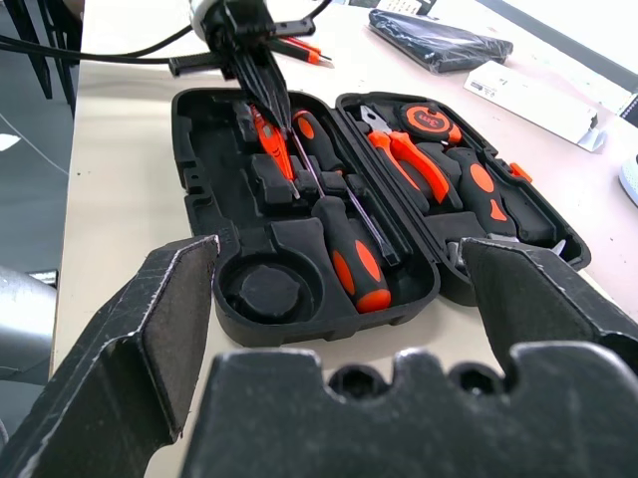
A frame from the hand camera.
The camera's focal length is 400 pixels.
[request] The spot at pixel column 96, row 74 is how far from the camera?
[reply] Depth: 36.9 centimetres.
[request] When you look at this photo, can you tell me which of the two, the spot at pixel column 532, row 83 or the spot at pixel column 86, row 82, is positioned farther away from the camera that took it?
[reply] The spot at pixel column 532, row 83, by depth.
[request] depth from camera for the spot at pixel column 309, row 191
[reply] Roughly 29.0 centimetres.
[request] From this vantage point, how far off is the spot at pixel column 404, row 68?
[reply] Depth: 57.6 centimetres.
